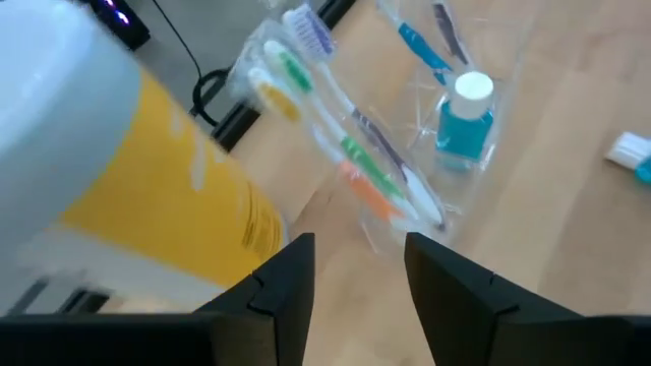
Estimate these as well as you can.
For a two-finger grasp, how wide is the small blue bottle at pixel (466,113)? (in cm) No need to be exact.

3

